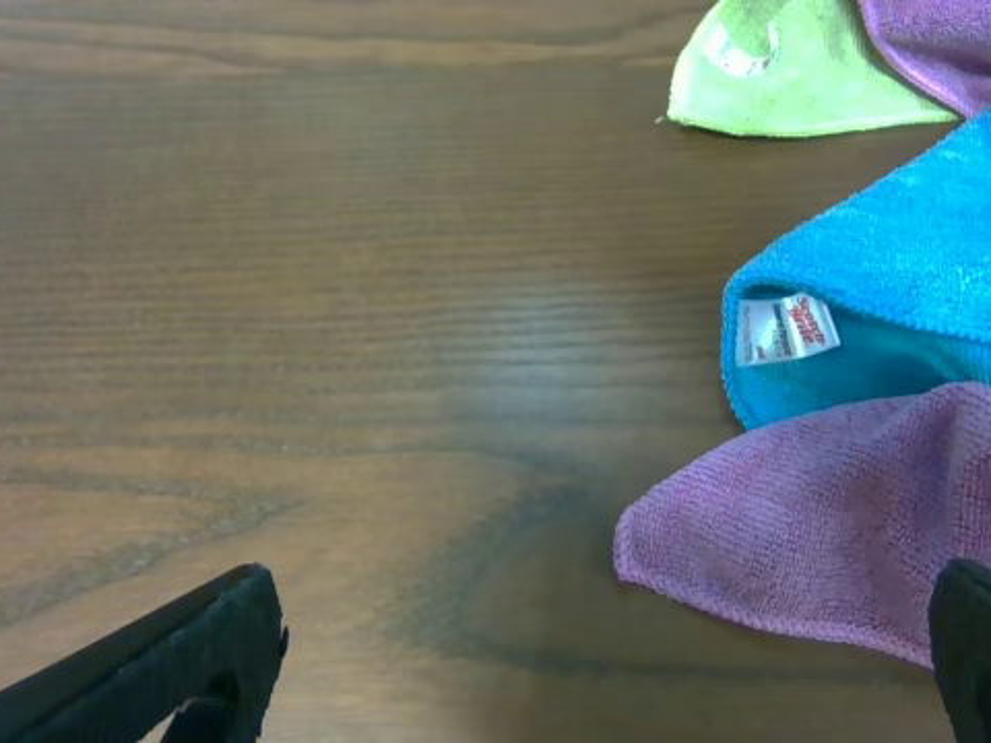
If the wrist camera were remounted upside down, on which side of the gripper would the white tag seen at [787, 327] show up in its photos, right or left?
Left
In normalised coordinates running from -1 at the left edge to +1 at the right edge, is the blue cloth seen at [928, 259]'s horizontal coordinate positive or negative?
Positive
